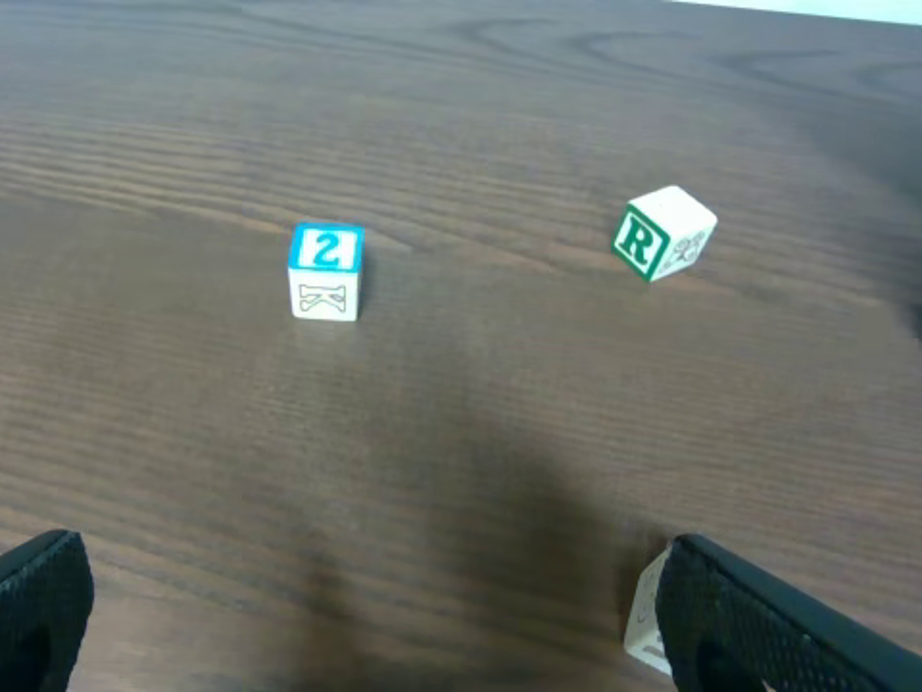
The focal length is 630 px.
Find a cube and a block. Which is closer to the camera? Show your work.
Cube: pixel (665, 229), depth ~ 28.1 cm
Block: pixel (644, 642), depth ~ 18.9 cm
Comparison: 18.9 < 28.1
Closer: block
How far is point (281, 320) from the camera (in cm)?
27.9
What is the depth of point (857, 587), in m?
0.212
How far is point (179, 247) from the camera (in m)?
0.306
